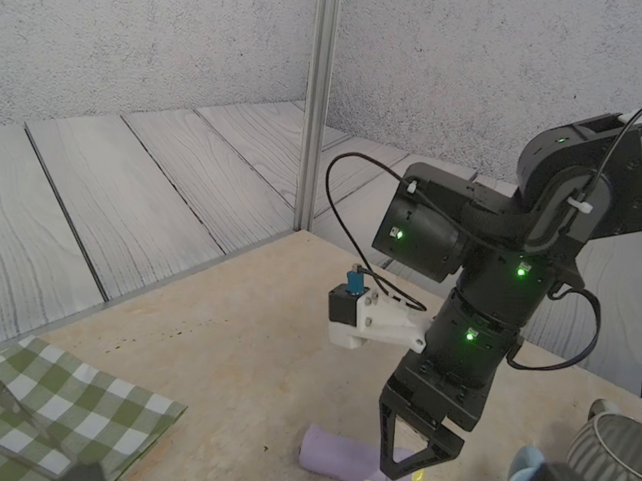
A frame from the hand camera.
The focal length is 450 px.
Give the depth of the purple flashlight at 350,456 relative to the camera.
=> 45.6 cm
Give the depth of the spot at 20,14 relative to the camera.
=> 46.5 cm
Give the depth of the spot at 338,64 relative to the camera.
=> 84.6 cm
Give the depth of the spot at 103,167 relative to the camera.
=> 58.8 cm
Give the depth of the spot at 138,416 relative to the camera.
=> 45.4 cm
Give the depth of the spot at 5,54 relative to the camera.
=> 46.9 cm
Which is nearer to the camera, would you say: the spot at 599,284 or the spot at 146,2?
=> The spot at 146,2
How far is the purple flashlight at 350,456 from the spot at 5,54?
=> 54.2 cm
